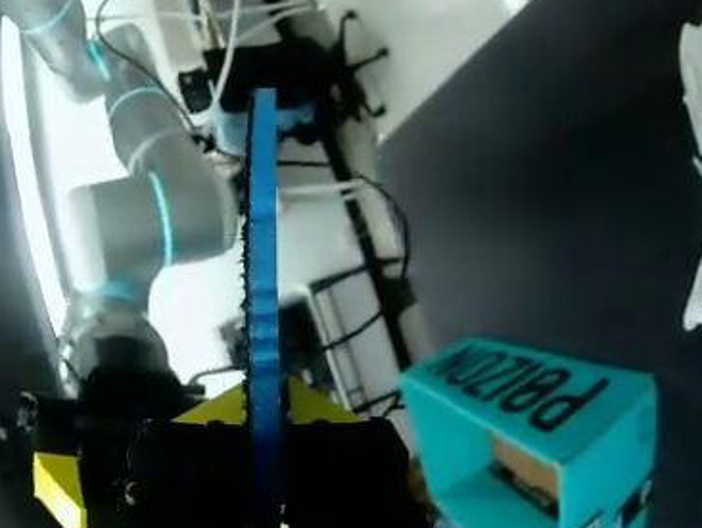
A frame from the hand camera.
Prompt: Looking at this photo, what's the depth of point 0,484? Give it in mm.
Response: Approx. 1732 millimetres

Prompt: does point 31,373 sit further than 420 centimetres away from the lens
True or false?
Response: False

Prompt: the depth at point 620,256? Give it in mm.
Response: Approx. 352 millimetres

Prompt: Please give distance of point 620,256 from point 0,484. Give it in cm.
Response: Approx. 339.6 centimetres

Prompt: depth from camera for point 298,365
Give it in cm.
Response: Approx. 268.4 centimetres

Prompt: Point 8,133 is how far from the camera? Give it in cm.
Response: Approx. 214.7 centimetres

